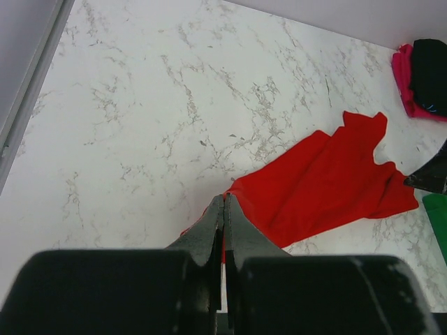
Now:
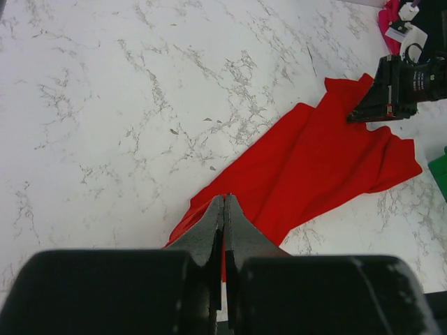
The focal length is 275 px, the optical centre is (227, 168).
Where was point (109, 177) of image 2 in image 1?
[144, 177]
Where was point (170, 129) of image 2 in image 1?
[200, 140]
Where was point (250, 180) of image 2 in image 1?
[265, 194]
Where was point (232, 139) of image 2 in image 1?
[252, 156]
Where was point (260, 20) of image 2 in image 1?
[287, 50]
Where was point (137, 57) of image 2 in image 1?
[177, 73]
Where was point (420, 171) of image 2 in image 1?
[417, 205]
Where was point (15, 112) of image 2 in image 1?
[70, 110]
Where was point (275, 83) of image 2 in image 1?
[294, 109]
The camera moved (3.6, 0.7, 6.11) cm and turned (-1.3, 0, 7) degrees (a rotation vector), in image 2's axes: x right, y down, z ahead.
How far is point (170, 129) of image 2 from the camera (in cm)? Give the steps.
Same point in image 1: (200, 140)
Lens distortion: small
With the camera's turn undone = (200, 140) rotated by (1.3, 0, -7) degrees = (196, 137)
Disparity in x = 196 − 170 = 26 px
Pixels from centre = 196 − 227 = -31 px
Depth = (focal length × move right − pixels from centre × move ahead) ÷ disparity = (275 × 3.6 − (-31) × 6.11) ÷ 26 = (990 − (-189.41)) ÷ 26 = 1179.41 ÷ 26 = 45.4 cm
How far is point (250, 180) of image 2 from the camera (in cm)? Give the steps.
Same point in image 1: (265, 194)
Lens distortion: small
With the camera's turn undone = (265, 194) rotated by (1.3, 0, -7) degrees = (267, 183)
Disparity in x = 267 − 250 = 17 px
Pixels from centre = 267 − 227 = 40 px
Depth = (focal length × move right − pixels from centre × move ahead) ÷ disparity = (275 × 3.6 − 40 × 6.11) ÷ 17 = (990 − 244.4) ÷ 17 = 745.6 ÷ 17 = 43.9 cm
